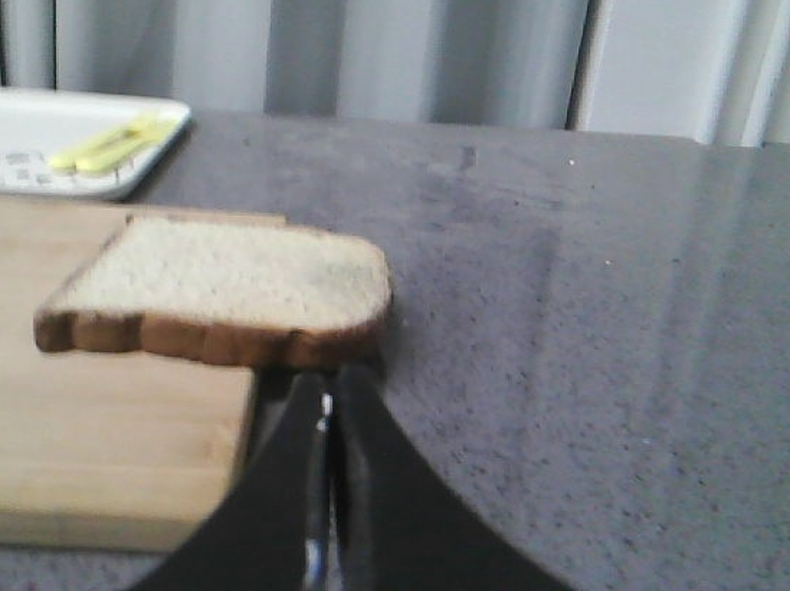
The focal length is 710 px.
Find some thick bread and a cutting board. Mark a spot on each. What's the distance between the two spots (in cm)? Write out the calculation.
Thick bread: pixel (225, 295), depth ~ 30.3 cm
Cutting board: pixel (5, 440), depth ~ 23.2 cm
Difference in the image plane ~ 7.3 cm
Depth difference = 30.3 - 23.2 = 7.1 cm
Total distance = sqrt(difference in the image plane**2 + depth difference**2) = sqrt(7.3**2 + 7.1**2) = 10.2 cm
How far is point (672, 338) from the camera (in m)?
0.35
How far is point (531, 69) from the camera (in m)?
0.75
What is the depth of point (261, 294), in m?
0.31
